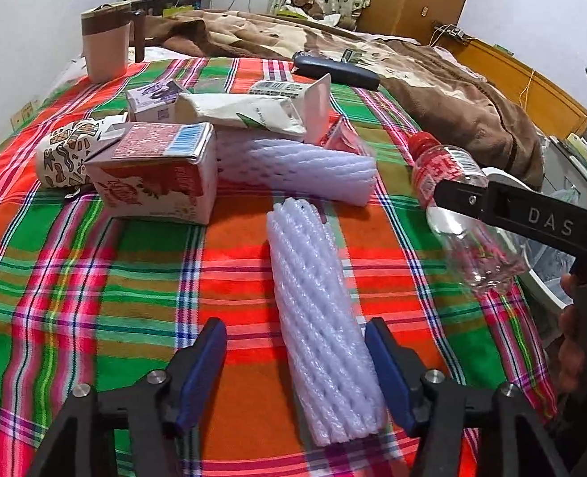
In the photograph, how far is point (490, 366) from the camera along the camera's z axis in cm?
12.4

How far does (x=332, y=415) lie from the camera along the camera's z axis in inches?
3.31

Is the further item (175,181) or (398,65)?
(398,65)

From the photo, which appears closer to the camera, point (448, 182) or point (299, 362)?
point (299, 362)

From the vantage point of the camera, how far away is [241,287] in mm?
134

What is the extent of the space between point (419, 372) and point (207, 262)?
0.112 meters

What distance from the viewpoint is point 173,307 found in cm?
11.8

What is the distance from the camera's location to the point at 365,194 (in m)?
0.183

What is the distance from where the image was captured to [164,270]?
13.2 cm

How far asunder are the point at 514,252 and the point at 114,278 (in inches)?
8.45

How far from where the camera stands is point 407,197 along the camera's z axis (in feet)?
0.695

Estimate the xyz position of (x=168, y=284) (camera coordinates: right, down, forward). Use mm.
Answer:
(-63, 22, 126)

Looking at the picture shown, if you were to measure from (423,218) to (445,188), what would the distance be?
5.8cm

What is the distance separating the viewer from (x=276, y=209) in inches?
5.91

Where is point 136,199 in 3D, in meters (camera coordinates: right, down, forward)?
(-0.090, -0.023, 0.138)

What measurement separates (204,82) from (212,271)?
0.967ft

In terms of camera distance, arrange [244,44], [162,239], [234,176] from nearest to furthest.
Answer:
[162,239] < [234,176] < [244,44]

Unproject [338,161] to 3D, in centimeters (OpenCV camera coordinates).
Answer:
(3.0, -5.1, 17.4)

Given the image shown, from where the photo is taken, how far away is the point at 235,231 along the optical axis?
0.516ft

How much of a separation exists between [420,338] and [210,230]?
134 mm

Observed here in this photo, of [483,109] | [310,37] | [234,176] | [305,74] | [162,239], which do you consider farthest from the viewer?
[310,37]

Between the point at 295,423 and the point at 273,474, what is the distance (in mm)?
25

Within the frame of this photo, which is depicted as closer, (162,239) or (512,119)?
(162,239)
